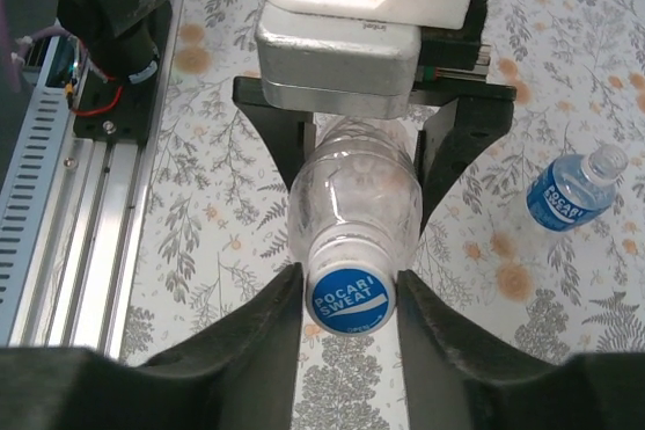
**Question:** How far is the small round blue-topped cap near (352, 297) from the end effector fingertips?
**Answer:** about 0.7 centimeters

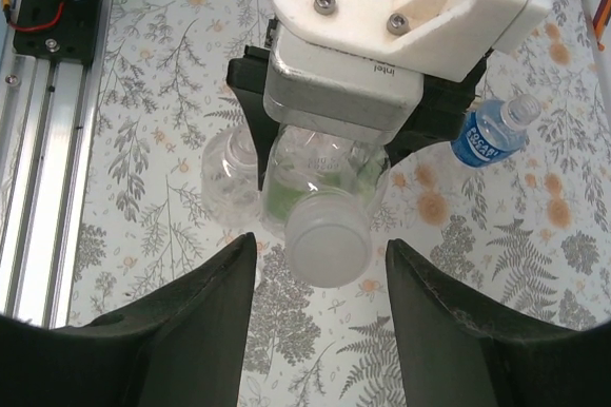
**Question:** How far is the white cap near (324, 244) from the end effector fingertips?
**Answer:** about 0.4 centimeters

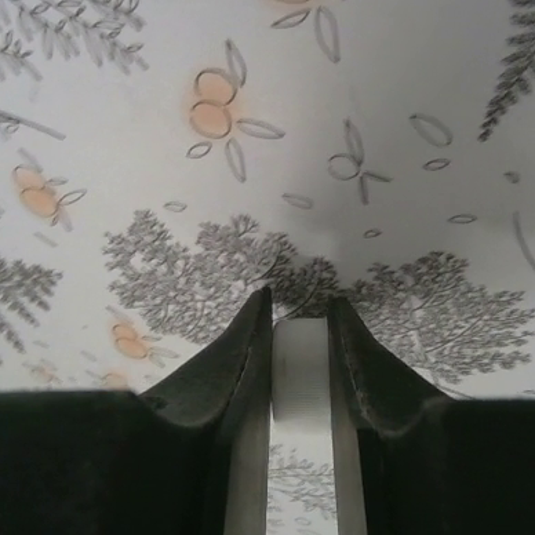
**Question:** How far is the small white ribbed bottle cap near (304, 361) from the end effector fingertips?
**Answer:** about 1.8 centimeters

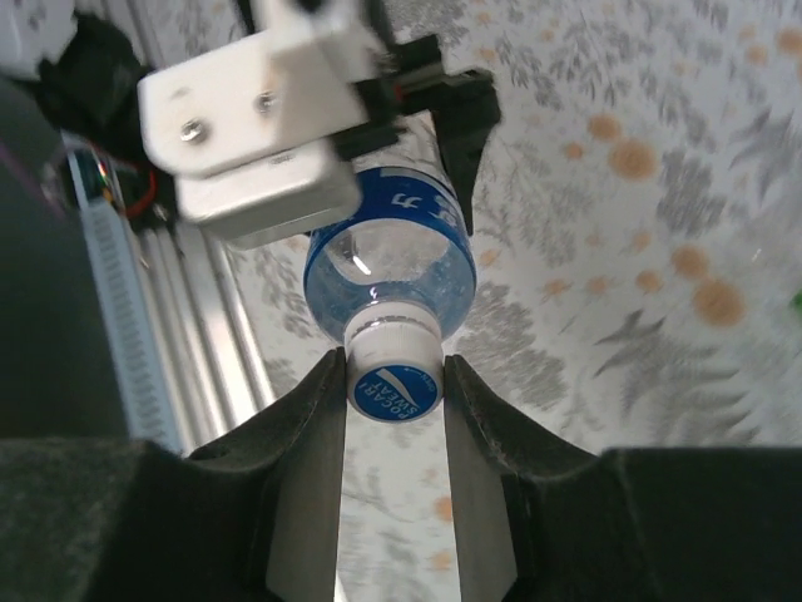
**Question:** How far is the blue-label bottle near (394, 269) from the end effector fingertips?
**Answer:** about 3.6 centimeters

